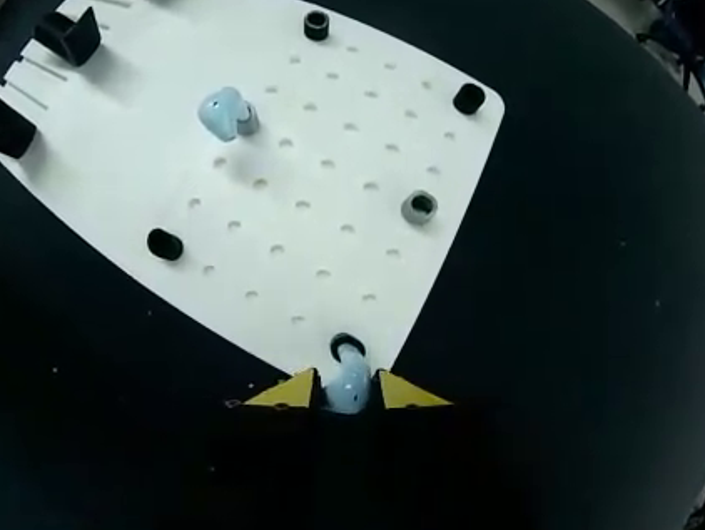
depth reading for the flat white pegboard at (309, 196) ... 5.4 inches
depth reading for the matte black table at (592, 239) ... 6.3 inches
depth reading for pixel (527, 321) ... 5.9 inches
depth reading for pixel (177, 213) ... 5.2 inches
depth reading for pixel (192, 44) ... 5.4 inches
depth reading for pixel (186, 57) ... 5.4 inches
